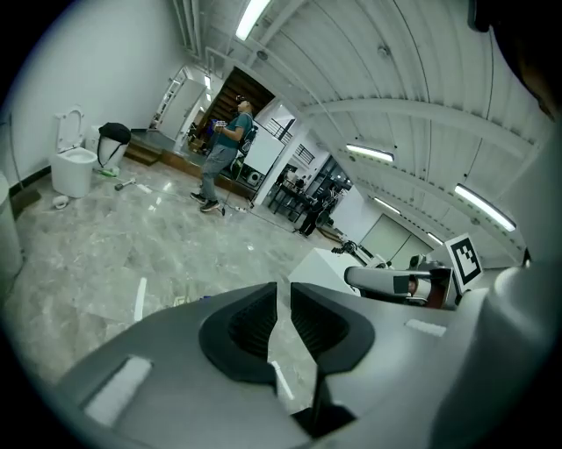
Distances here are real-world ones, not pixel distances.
### Pixel (366,114) from pixel (243,211), distance? No need to be exact. Don't use digits.
Three hundred six centimetres.

### How far does the camera sit from pixel (243,211)? No need to be exact. Don't use digits.
Two hundred seventy-two centimetres.

### Give the depth of pixel (307,203) relative to the camera. No need to be exact. Don't use digits.
Four hundred three centimetres.

### How far does pixel (307,203) sit from pixel (311,240)? No need to be exact. Don't use digits.
One hundred sixteen centimetres.

### Compared to pixel (366,114), how much farther from the lens is pixel (311,240)? No need to be exact. Don't use digits.
Two hundred three centimetres.

### Depth to pixel (202,217), please. No need to be exact. Don't use digits.
One hundred seventy centimetres.

### How much distance separates the camera from pixel (191,219)? No need to be exact. Don't use digits.
One hundred fifty centimetres.

### What's the z-distance of pixel (246,255) from the camera? No need to be exact. Don't use digits.
One hundred sixty-one centimetres.

